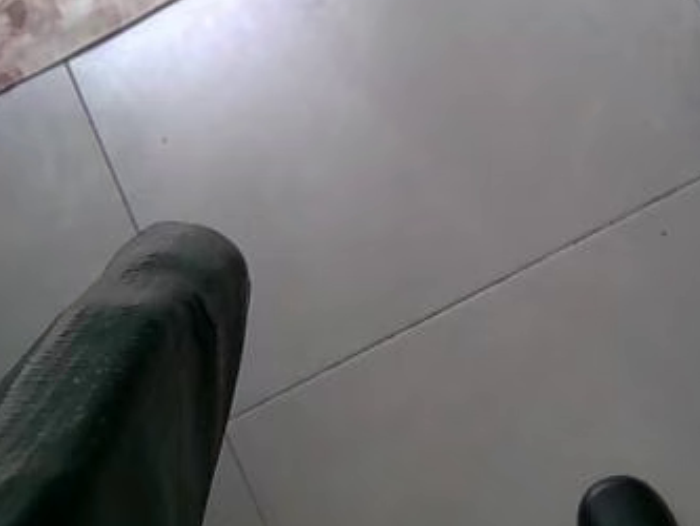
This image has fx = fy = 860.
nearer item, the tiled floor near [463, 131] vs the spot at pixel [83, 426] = The spot at pixel [83, 426].
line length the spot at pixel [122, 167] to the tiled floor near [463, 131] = 11.7 inches.
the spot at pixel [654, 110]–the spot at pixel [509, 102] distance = 4.6 inches.
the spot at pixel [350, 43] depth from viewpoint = 28.0 inches.
